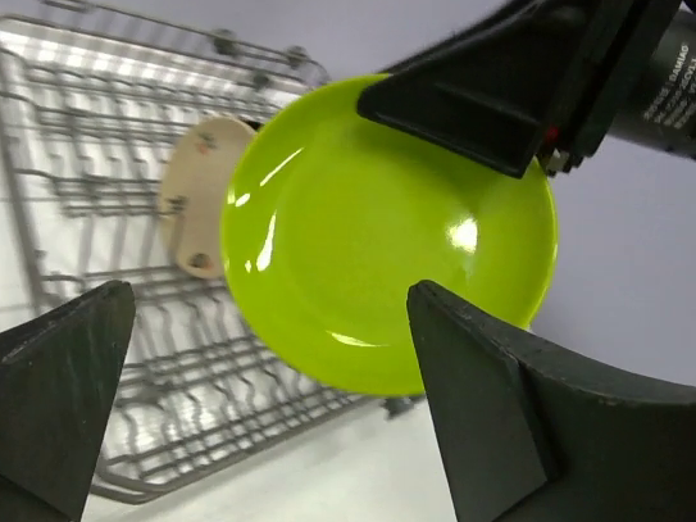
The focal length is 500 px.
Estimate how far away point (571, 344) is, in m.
0.823
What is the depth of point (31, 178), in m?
0.448
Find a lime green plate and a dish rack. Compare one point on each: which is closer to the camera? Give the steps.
Lime green plate: pixel (346, 210), depth ≈ 23.5 cm
Dish rack: pixel (96, 86), depth ≈ 55.2 cm
Comparison: 23.5 < 55.2
Answer: lime green plate
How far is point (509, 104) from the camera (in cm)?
20.8
